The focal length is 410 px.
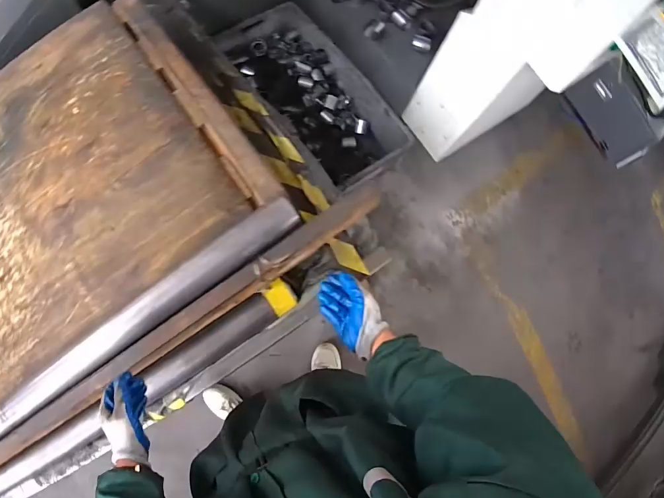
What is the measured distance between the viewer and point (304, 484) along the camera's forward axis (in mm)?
367

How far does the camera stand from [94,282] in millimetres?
669

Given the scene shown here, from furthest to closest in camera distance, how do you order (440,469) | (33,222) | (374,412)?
(33,222) > (374,412) > (440,469)

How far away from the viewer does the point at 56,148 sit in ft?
2.261

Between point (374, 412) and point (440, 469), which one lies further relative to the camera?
point (374, 412)

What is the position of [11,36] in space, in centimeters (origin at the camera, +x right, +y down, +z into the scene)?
(-86.0, -62.1, 74.7)

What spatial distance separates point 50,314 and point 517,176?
68.78 inches

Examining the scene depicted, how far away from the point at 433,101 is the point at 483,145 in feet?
1.729

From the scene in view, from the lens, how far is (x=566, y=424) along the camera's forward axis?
1471mm

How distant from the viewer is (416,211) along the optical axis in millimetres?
1542

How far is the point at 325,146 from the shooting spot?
4.888 ft

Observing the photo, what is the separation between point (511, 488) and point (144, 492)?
0.429 m

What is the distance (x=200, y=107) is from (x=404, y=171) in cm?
101.3

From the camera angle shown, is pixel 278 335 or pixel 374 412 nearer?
pixel 374 412

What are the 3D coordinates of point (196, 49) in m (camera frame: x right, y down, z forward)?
(-0.330, -0.522, 0.914)

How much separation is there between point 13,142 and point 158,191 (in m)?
0.391

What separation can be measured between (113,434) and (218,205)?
459mm

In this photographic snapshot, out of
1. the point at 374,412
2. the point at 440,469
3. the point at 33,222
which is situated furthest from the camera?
the point at 33,222

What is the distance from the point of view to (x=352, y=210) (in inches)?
30.64

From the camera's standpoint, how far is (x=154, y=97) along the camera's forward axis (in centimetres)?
74.6

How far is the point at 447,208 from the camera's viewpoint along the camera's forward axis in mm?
1572

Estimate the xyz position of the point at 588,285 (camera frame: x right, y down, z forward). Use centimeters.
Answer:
(121.1, 15.5, 161.2)
